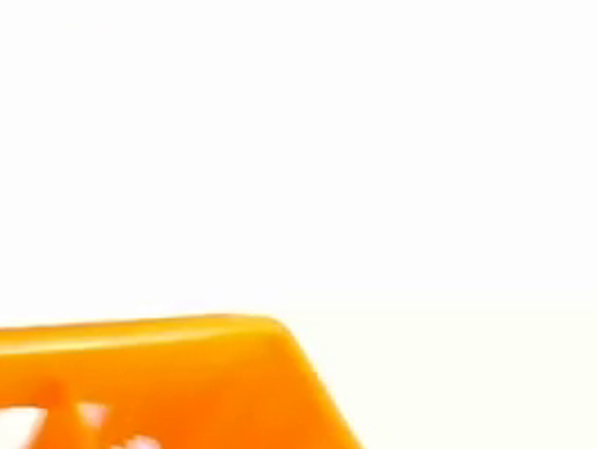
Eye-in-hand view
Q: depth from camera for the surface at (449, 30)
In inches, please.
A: 15.3 inches.
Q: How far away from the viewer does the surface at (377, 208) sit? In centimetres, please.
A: 41.9 centimetres.
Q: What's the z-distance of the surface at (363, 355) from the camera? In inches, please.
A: 18.6 inches.
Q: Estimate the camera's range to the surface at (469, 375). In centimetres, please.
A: 52.0 centimetres.
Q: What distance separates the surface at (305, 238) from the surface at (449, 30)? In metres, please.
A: 0.074 metres.
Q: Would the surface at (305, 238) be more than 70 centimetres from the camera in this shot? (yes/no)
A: No.
